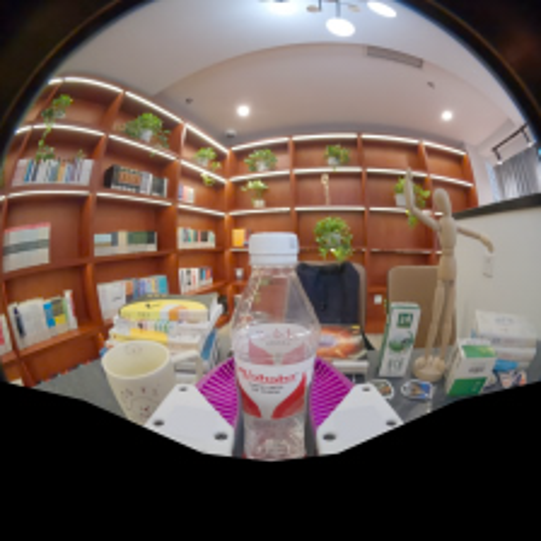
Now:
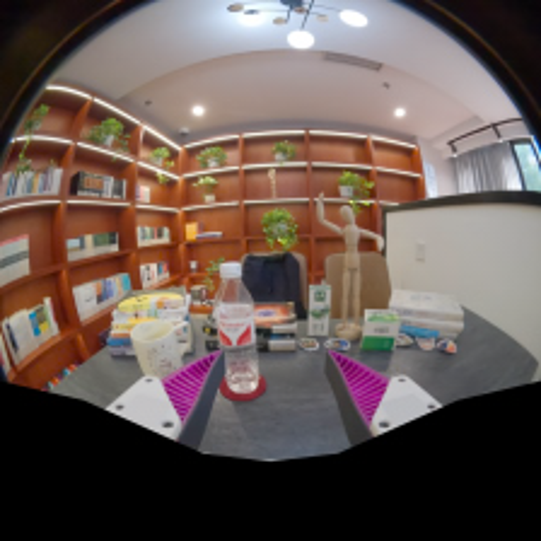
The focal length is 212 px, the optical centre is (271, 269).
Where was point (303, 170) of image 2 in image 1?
[357, 176]
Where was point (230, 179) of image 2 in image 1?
[281, 185]
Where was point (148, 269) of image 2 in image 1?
[189, 273]
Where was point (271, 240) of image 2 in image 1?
[324, 250]
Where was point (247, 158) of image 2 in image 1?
[298, 162]
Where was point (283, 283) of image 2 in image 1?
[340, 299]
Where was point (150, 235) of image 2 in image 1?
[194, 238]
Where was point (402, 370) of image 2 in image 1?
hidden
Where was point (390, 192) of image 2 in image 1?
hidden
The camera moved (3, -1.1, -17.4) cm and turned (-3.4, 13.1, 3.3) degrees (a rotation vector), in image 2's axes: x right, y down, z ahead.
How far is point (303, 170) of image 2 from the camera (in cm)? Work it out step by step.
Match in image 1: (357, 176)
Lens distortion: too large to triangulate
Depth by eye ≈ 228.1 cm
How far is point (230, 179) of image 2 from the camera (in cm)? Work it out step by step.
Match in image 1: (281, 185)
Lens distortion: too large to triangulate
Depth by eye ≈ 237.6 cm
